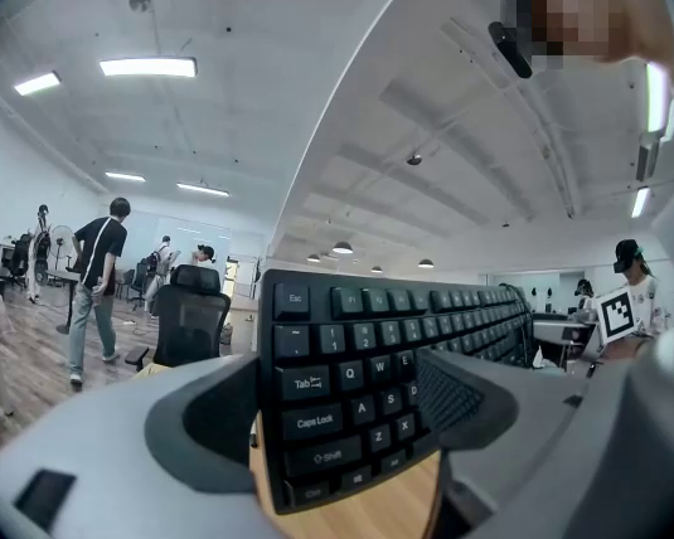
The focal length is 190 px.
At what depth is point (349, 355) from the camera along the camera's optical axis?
0.111 metres

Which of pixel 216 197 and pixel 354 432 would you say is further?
pixel 216 197

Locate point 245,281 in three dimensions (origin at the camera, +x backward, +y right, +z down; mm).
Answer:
(-5139, -2641, 362)

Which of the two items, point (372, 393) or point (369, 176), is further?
point (369, 176)

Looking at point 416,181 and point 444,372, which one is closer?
point 444,372

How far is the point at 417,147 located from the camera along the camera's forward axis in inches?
101.38

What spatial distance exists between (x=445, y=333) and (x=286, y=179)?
4.892 m

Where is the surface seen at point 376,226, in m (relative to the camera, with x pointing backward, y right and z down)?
(-5.706, 1.215, -1.347)

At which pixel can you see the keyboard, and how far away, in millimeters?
[363, 375], 107 millimeters

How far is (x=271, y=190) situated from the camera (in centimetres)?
475.7

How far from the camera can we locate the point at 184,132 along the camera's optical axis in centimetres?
254.6

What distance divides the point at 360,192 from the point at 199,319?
406.4 cm

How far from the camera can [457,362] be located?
0.085 meters

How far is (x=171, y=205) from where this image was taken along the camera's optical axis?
154.58 inches

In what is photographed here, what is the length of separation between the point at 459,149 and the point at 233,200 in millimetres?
5471

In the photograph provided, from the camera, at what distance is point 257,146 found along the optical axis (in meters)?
3.128

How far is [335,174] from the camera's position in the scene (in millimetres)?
3751

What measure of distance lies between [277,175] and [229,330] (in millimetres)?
3514
